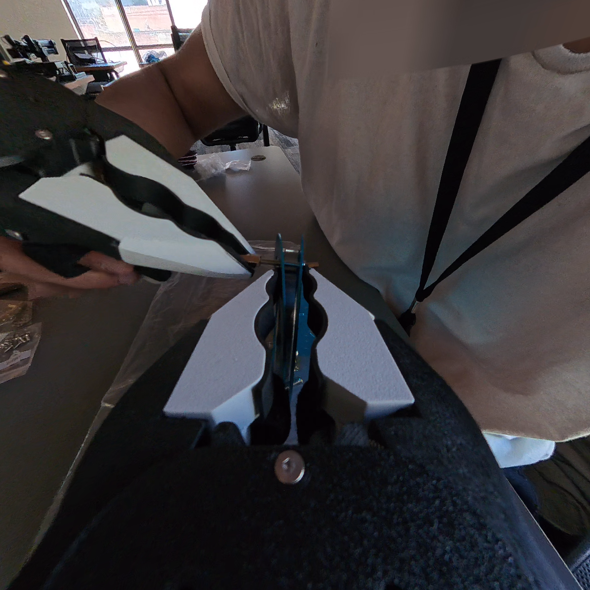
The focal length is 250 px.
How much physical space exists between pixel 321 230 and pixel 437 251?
18.1cm

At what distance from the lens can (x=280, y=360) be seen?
0.472 feet

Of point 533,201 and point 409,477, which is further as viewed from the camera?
point 533,201

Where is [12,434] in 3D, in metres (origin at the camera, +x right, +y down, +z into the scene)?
(-0.216, 0.107, 0.190)

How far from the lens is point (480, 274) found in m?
0.20

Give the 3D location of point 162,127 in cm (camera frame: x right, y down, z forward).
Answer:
(-15.3, -19.3, 28.5)

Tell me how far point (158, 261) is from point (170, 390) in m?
0.08

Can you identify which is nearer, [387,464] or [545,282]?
[387,464]

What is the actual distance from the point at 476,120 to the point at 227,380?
0.22 meters

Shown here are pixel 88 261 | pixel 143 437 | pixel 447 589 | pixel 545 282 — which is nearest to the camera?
pixel 447 589

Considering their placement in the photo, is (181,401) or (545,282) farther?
(545,282)

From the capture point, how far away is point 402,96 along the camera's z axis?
19.0 centimetres

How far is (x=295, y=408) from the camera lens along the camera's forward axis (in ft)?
0.64

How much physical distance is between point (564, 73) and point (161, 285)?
1.186ft

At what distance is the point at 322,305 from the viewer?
10.3cm

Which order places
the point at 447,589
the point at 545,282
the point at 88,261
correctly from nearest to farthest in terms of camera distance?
the point at 447,589 < the point at 88,261 < the point at 545,282

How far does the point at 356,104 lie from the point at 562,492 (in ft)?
1.80

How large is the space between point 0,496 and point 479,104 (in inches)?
15.92

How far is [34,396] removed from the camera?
8.24 inches

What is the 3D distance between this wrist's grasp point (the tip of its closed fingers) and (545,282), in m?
0.17

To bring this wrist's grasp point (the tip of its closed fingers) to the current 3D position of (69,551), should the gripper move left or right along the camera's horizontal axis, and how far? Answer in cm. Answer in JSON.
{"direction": "left", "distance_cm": 3.7}

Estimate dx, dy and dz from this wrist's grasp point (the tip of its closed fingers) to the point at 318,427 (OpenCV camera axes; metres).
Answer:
(0.018, 0.113, 0.032)

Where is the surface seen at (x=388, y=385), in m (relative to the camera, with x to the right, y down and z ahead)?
(0.027, 0.026, 0.071)

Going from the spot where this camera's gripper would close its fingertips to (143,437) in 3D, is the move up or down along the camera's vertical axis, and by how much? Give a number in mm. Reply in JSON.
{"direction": "down", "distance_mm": 48}

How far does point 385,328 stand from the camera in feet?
0.30

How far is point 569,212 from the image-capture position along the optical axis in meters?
0.15

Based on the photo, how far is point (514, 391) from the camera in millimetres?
208
